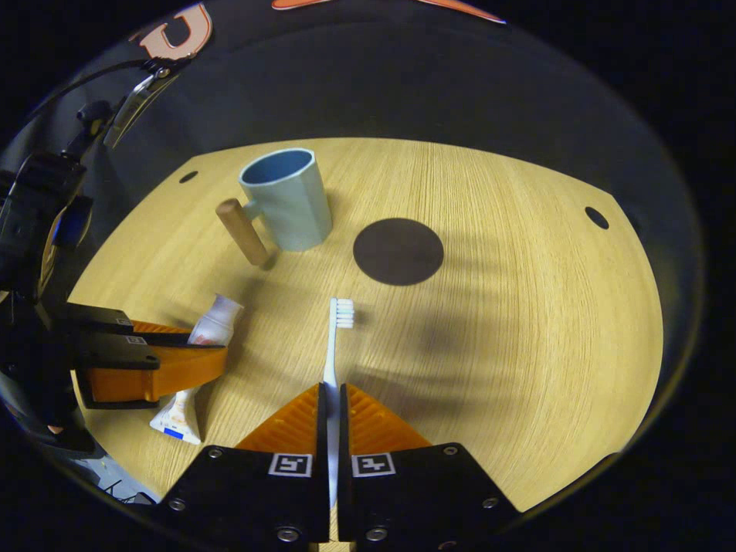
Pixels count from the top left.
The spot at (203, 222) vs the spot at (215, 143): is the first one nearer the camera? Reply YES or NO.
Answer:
YES.
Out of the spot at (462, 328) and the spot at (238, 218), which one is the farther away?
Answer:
The spot at (462, 328).
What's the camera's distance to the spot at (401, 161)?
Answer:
~36.1 cm.
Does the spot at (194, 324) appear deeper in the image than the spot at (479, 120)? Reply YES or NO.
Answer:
NO.
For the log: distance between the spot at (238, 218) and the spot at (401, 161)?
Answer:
~29.6 cm.
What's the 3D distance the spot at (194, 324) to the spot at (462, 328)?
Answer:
~27.5 cm.
